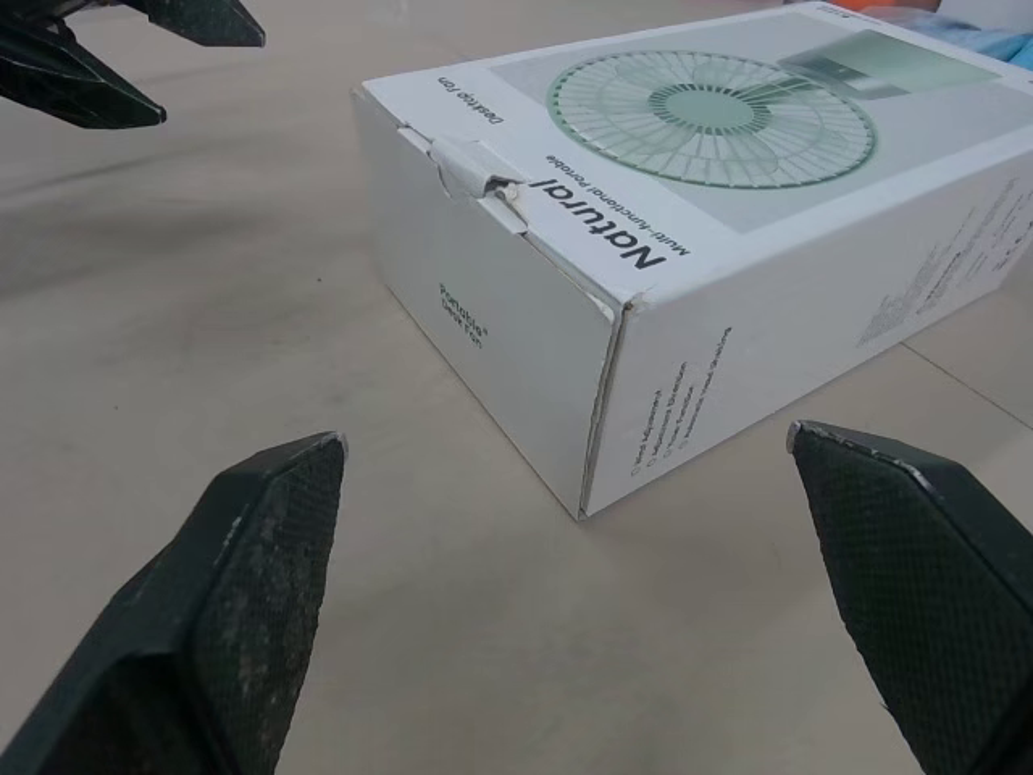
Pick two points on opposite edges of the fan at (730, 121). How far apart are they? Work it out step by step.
Physical size: about 10.8 cm
Endpoints: (548, 99), (875, 140)
Size in pixels = sqrt((875 - 548)^2 + (140 - 99)^2) = 330 px
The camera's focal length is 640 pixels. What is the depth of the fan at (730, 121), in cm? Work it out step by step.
Depth = focal length * physical size / size in pixels = 640 * 10.8 / 330 = 20.9 cm
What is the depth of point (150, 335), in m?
0.259
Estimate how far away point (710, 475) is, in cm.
21.8
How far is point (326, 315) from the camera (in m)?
0.270
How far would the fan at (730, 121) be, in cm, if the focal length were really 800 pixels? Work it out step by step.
Depth = focal length * physical size / size in pixels = 800 * 10.8 / 330 = 26.2 cm
